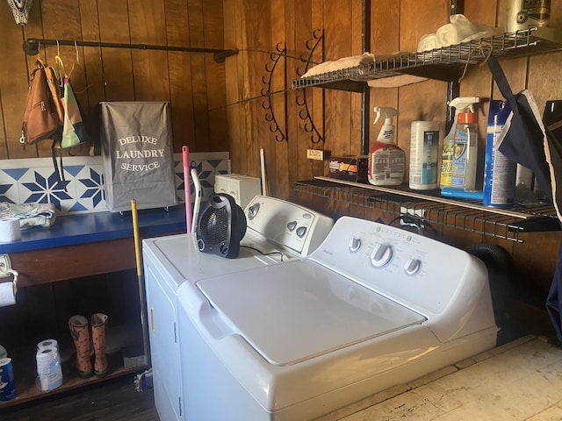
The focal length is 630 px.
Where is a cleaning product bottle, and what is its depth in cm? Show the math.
Location: (450, 138)
Endpoints: (440, 187), (464, 96)
Span in pixels = sqrt((464 - 440)**2 + (187 - 96)**2) = 94 px
Real span ~ 26.8 cm
Depth = focal length * real span / span in pixels = 630 * 26.8 / 94 = 179.6 cm
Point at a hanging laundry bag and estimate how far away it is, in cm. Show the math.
Location: (137, 155)
Endpoints: (133, 102), (141, 208)
Span in pixels = sqrt((141 - 133)**2 + (208 - 102)**2) = 106 px
Real span ~ 51.6 cm
Depth = focal length * real span / span in pixels = 630 * 51.6 / 106 = 306.7 cm
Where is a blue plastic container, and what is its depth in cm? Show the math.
Location: (498, 160)
Endpoints: (496, 99), (499, 206)
Span in pixels = sqrt((499 - 496)**2 + (206 - 99)**2) = 107 px
Real span ~ 27.3 cm
Depth = focal length * real span / span in pixels = 630 * 27.3 / 107 = 160.7 cm
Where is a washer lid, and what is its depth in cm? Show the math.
Location: (301, 310)
Endpoints: (199, 288), (421, 322)
Span in pixels = sqrt((421 - 199)**2 + (322 - 288)**2) = 225 px
Real span ~ 58.6 cm
Depth = focal length * real span / span in pixels = 630 * 58.6 / 225 = 164.1 cm
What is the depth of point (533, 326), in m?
1.728
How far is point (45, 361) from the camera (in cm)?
279.2
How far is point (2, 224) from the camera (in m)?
2.619
